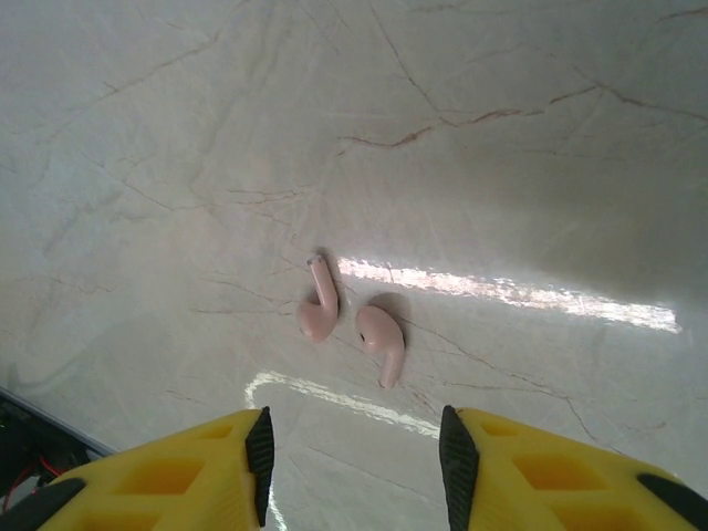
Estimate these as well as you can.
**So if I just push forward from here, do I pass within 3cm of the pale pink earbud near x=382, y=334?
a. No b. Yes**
b

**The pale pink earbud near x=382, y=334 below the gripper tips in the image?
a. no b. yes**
a

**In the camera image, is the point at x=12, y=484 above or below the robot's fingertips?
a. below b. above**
a

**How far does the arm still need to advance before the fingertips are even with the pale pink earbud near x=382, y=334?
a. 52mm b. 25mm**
a

